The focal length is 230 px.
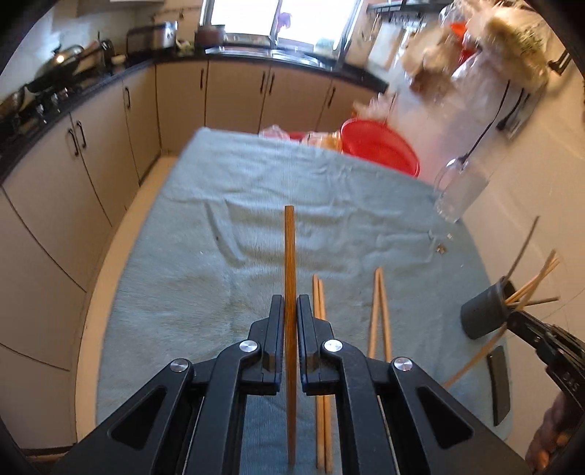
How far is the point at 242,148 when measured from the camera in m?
0.417

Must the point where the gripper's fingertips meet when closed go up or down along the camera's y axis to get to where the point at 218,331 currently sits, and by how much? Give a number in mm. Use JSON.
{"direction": "down", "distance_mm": 59}

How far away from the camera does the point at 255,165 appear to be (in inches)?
15.39

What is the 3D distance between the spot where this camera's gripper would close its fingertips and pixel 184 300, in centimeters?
15.2

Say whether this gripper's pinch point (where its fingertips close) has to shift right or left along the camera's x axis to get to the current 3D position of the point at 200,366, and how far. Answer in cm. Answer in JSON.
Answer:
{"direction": "left", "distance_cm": 3.4}

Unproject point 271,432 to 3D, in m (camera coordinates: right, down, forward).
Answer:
(-0.019, 0.187, 0.164)

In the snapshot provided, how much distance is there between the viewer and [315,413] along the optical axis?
0.184 m

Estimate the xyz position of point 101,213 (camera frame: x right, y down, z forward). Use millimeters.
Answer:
(-934, -149, 808)

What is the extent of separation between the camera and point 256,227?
0.307m

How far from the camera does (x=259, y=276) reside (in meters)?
0.266

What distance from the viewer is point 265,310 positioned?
0.243m

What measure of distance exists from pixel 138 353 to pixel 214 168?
310 millimetres

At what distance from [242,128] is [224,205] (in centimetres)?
124.4

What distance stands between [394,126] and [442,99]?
1.298 ft

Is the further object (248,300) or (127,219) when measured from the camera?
(127,219)

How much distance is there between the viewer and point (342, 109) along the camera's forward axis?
3.984ft

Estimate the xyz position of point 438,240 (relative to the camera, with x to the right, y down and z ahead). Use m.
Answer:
(0.314, -0.007, 0.402)

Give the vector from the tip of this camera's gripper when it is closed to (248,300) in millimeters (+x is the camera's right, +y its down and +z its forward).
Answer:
(-47, 29, 115)

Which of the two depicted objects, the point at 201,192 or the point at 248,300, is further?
the point at 201,192

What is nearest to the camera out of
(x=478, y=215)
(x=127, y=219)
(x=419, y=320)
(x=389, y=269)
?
(x=419, y=320)

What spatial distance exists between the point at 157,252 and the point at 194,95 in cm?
133.3

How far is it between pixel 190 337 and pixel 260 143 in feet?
1.290

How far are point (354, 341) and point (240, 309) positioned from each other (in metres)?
0.139

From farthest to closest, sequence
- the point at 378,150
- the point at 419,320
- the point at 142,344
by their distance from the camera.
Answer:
1. the point at 378,150
2. the point at 419,320
3. the point at 142,344

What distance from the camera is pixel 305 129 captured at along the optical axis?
4.396 feet

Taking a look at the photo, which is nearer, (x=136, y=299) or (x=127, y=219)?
(x=136, y=299)

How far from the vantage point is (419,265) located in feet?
1.132
